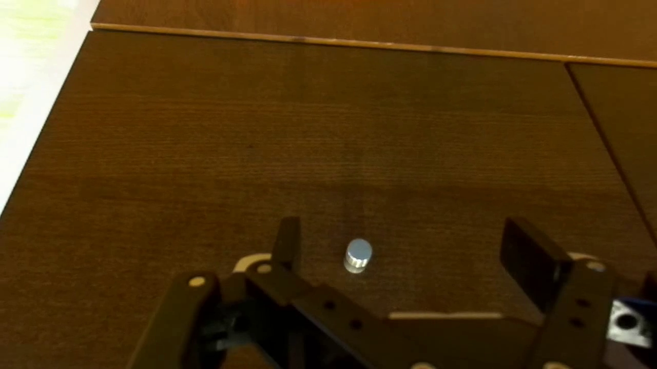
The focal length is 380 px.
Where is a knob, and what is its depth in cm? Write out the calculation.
Position in the image: (359, 252)
Edge pixels: (352, 273), (363, 238)
Apparent size = sqrt((363 - 352)**2 + (273 - 238)**2) = 37 px
Actual size ~ 1.9 cm
Depth = focal length * actual size / apparent size = 380 * 1.9 / 37 = 19.5 cm
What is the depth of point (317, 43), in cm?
28.6
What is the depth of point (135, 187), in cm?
20.6
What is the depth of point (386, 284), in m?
0.188
